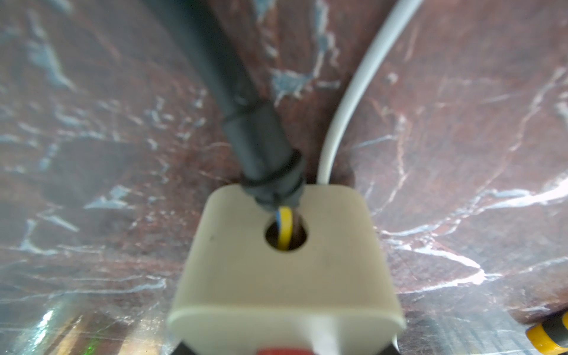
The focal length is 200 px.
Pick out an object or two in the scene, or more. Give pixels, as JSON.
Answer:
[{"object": "thick black cable", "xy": [255, 132]}]

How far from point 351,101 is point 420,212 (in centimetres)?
5.0

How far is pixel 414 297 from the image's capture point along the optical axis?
0.116 meters

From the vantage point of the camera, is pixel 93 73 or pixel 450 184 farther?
pixel 450 184

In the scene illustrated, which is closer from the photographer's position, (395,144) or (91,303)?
(395,144)

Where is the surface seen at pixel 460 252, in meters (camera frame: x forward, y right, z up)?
(0.087, 0.078, -0.031)

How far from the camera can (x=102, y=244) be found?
7.1 centimetres

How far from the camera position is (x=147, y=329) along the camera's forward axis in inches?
4.95

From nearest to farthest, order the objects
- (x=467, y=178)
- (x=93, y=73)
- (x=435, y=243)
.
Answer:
(x=93, y=73) < (x=467, y=178) < (x=435, y=243)

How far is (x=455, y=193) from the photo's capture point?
6.4 centimetres

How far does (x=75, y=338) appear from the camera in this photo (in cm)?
13.0

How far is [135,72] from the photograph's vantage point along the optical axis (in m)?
0.039

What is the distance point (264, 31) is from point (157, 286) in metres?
0.106

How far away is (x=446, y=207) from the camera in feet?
0.224

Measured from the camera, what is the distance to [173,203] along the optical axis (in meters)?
0.061

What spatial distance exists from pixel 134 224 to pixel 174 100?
0.151ft

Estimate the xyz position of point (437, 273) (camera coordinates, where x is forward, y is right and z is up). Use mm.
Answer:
(99, 77, -45)
